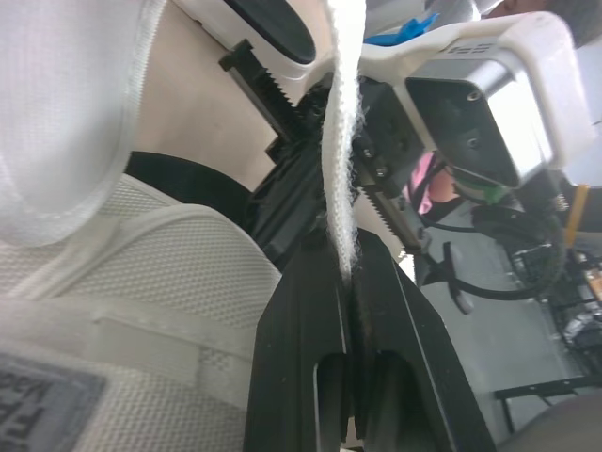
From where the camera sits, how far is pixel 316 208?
0.134 meters

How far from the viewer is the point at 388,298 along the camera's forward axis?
0.214ft

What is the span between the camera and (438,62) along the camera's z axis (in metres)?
0.113

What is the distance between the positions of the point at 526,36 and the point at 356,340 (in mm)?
91

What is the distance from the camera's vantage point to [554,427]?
25.2 cm

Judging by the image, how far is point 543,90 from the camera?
0.099 meters

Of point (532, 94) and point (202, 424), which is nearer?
point (202, 424)

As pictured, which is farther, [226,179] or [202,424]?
[226,179]

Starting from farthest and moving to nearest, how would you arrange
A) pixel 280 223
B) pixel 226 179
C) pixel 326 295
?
pixel 226 179 → pixel 280 223 → pixel 326 295

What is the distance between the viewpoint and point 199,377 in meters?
0.074

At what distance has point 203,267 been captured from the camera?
0.301 ft

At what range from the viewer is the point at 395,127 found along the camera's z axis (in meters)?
0.140

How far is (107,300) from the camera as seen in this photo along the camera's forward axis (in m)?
0.077

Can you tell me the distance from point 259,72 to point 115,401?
0.126 meters

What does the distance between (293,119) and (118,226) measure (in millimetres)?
90

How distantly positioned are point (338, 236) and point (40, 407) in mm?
60

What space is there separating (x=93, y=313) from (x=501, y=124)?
4.34 inches

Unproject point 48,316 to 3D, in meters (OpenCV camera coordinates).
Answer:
(-0.049, 0.018, 0.071)

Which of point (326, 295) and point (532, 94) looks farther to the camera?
point (532, 94)

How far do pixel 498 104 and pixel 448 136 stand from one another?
0.026 metres

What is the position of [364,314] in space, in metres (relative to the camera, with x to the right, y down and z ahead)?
(0.010, 0.015, 0.062)

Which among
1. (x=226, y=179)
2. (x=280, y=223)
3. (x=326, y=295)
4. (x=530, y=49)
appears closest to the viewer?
(x=326, y=295)

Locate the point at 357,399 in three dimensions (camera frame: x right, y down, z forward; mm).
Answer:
(10, 30, 63)
